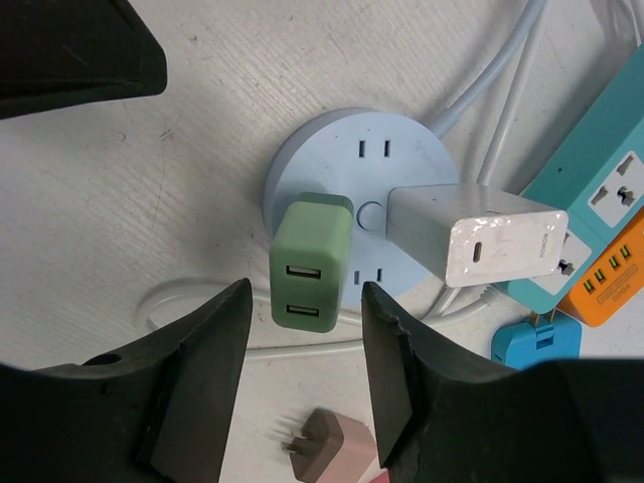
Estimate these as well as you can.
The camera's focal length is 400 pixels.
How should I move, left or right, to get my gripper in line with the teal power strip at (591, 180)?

right

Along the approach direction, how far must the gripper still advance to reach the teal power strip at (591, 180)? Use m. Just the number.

0.074

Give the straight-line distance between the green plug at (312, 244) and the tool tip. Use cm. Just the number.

2.2

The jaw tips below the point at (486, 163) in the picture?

yes

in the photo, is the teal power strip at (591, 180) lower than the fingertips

no

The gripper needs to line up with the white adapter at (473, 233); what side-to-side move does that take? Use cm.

right: 6.3

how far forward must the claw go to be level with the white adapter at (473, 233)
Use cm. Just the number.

1.6

